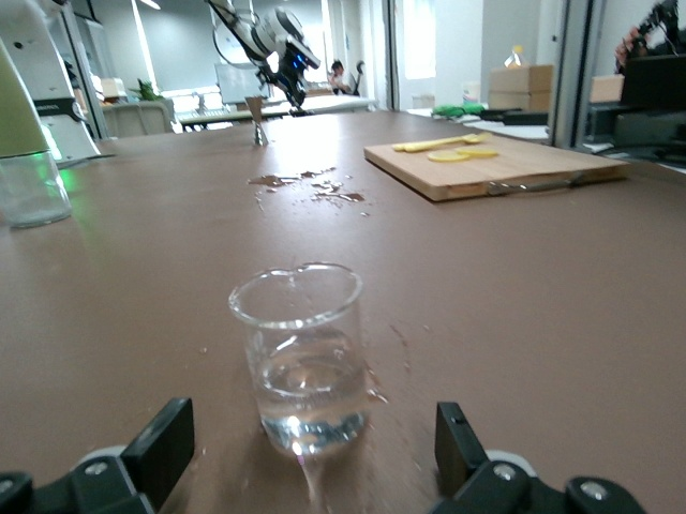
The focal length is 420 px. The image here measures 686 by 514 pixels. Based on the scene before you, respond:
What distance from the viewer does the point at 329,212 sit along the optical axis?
444 mm

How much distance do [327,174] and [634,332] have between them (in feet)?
1.614

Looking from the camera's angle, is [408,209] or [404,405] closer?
[404,405]

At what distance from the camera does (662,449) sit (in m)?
0.143

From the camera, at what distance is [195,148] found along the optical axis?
1.094 meters

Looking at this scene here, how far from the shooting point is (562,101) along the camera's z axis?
0.613 meters

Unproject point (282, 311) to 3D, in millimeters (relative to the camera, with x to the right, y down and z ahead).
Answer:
(-37, 31, 246)

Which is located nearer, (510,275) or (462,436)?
(462,436)

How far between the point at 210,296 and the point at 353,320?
0.364 ft

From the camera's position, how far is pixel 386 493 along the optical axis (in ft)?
0.449

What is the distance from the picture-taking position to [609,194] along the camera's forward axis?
0.421m

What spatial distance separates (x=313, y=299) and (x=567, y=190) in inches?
13.22

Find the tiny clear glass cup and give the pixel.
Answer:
(304,360)

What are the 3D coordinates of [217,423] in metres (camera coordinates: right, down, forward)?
(-0.054, 0.069, 0.172)

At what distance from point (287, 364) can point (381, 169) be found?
0.475 meters

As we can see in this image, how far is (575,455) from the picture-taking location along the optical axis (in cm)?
14.4

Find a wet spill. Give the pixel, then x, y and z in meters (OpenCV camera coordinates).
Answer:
[311, 184], at (-0.047, -0.102, 0.573)

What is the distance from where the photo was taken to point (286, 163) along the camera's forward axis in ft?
2.452

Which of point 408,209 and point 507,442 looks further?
point 408,209
